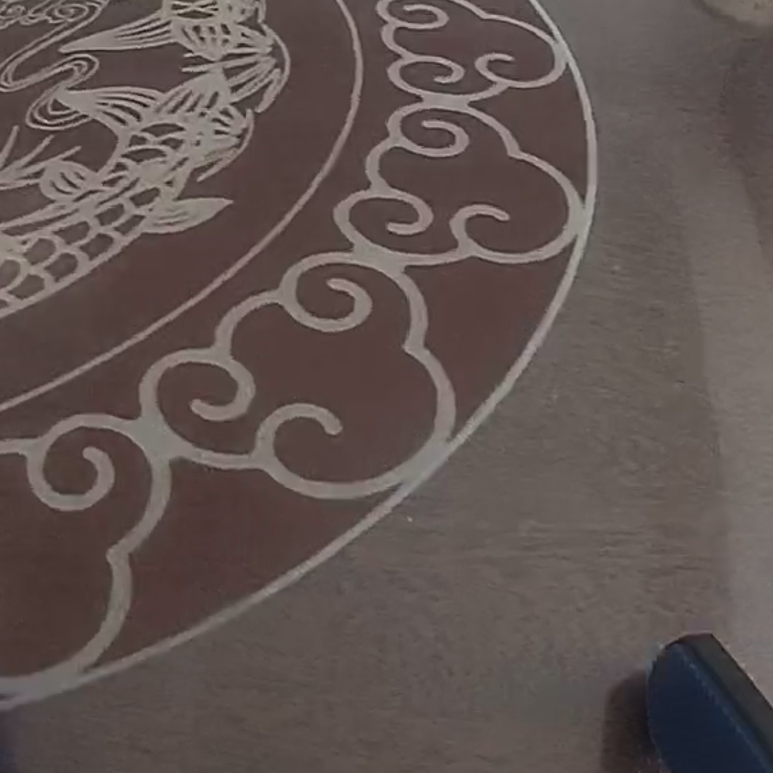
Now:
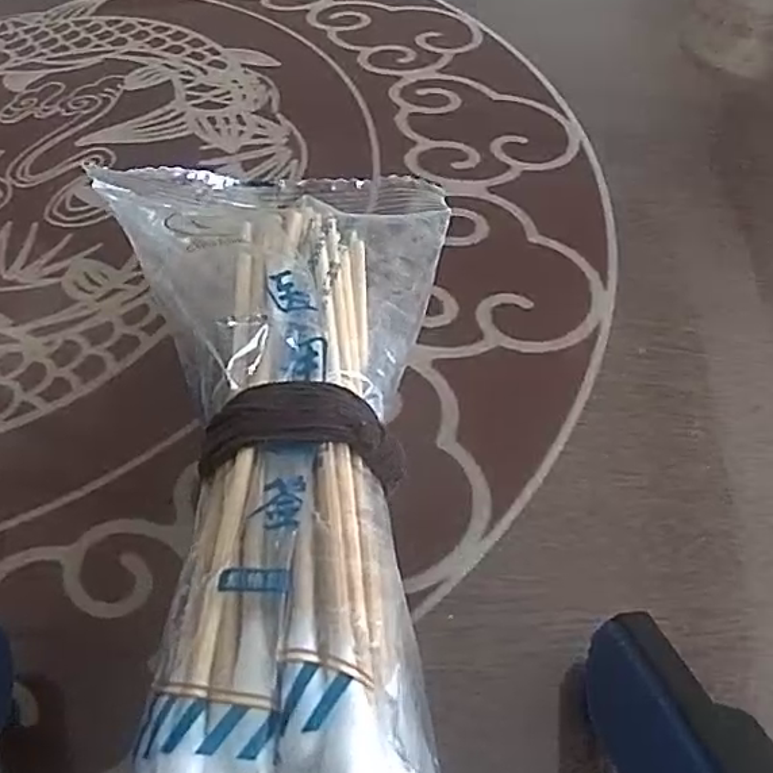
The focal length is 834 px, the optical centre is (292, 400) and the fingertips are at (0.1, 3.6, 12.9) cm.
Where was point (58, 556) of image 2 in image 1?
[23, 449]
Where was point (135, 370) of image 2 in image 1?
[107, 268]
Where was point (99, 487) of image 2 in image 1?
[67, 381]
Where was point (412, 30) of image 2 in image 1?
out of view
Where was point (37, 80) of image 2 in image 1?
out of view
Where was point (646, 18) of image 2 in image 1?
out of view
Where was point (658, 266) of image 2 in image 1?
[643, 190]
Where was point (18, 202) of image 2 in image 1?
[0, 106]
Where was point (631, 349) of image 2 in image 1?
[609, 265]
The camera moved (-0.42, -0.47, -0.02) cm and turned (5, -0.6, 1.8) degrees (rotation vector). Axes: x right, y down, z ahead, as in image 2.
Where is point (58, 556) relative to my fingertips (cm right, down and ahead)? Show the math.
Same point in image 1: (23, 449)
Lens distortion: small
With the camera's turn undone = (23, 449) rotated by (-5, 0.6, -1.8) degrees = (33, 531)
Parallax in x = 33 - 58 = -25 px
Pixels from centre = 33 - 292 = -259 px
Depth = (focal length × move right - pixels from centre × move ahead) / parallax = (834 × (-0.42) - (-259) × (-0.02)) / (-25) = (-350.28 - 5.18) / (-25) = -355.46 / (-25) = 14.2 cm
Right of the camera ≈ -4.1 cm
Down from the camera ≈ 2.8 cm
Offset = (right, down, depth) - fingertips = (-4.1, 2.8, 14.2) - (0.1, 3.6, 12.9) = (-4.2, -0.8, 1.3) cm
Between the fingers? maybe
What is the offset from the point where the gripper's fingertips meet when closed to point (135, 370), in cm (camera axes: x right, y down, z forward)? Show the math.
Same point in image 1: (107, 268)
Lens distortion: too large to triangulate
Depth ≈ 16.0 cm
Right of the camera = (x - centre x) × depth / focal length = (135 - 292) × 16.0 / 834 = -3.0 cm
Down from the camera = (y - centre y) × depth / focal length = (370 - 400) × 16.0 / 834 = -0.6 cm
Offset = (right, down, depth) - fingertips = (-3.0, -0.6, 16.0) - (0.1, 3.6, 12.9) = (-3.1, -4.2, 3.1) cm
Between the fingers? no
